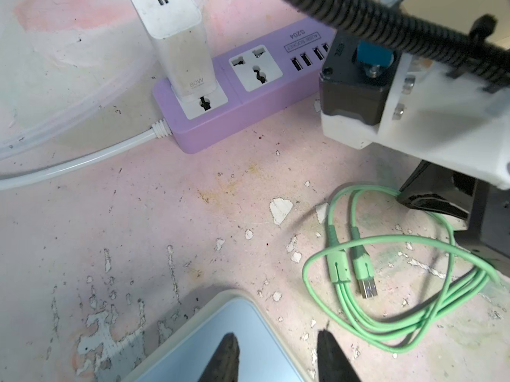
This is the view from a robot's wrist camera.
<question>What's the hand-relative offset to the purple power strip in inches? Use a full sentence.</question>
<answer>For the tool tip to get to the purple power strip, move it 1.2in to the left, 2.1in up and 5.4in forward.</answer>
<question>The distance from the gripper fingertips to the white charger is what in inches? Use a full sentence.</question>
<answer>The white charger sits 6.3in from the gripper's fingertips.</answer>
